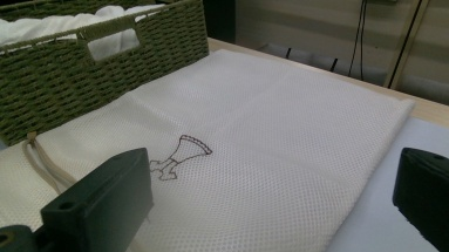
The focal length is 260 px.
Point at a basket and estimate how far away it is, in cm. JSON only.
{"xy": [58, 84], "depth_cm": 35.6}
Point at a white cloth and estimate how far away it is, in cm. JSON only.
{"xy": [296, 129], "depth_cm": 34.1}
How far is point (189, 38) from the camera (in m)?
0.50
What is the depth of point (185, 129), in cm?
35.3
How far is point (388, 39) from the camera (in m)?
1.30
